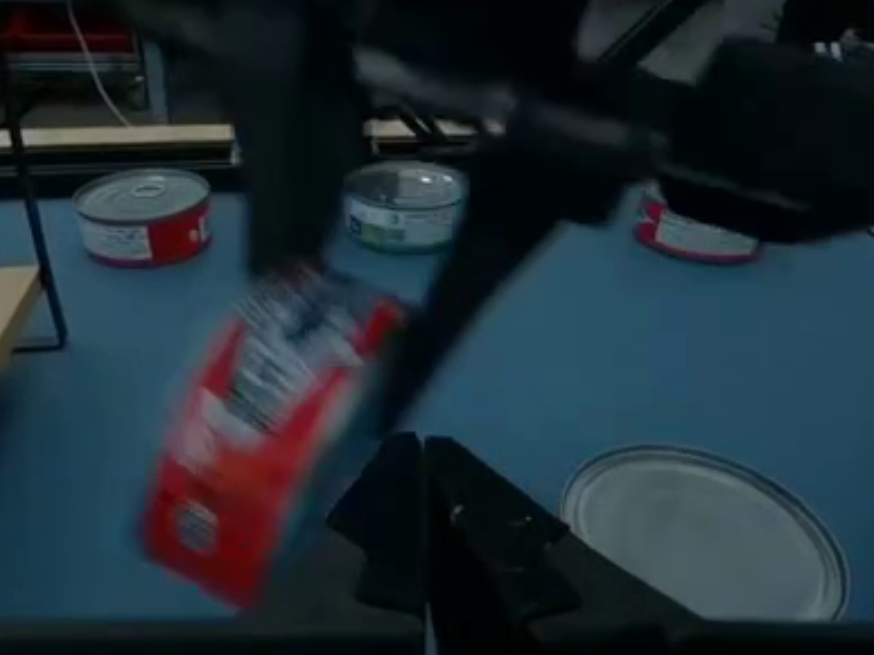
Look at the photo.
Prompt: how far is the red-sided can at (674, 236) in front of gripper along the direction its pointing
Give it in cm. No need to be exact.
Response: About 37 cm along the axis.

Prompt: Where does the red-sided can at (674, 236) sit, left or right, with respect to the gripper?
Response: That's right.

Prompt: Gripper needs to go left or right to reach the red-sided tin at (143, 206)?
Response: left

